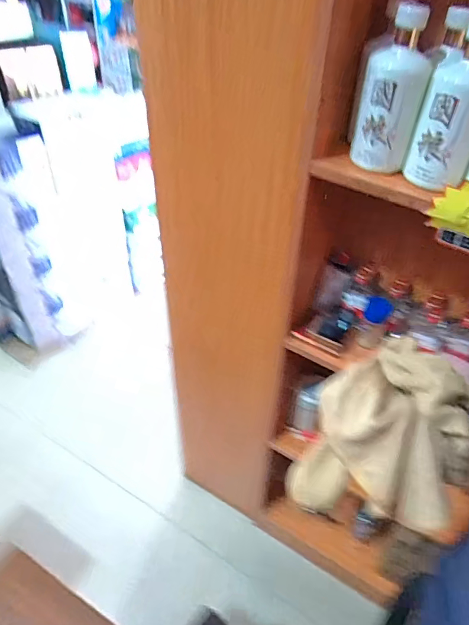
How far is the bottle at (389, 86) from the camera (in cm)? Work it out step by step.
Endpoints: (418, 2), (366, 170)
Physical size ≈ 23.6 cm
Apparent size = sqrt((418 - 366)^2 + (170 - 2)^2) = 176 px
Focal length ≈ 430 px
Distance from the camera = focal length * physical size / apparent size = 430 * 23.6 / 176 = 57.7 cm
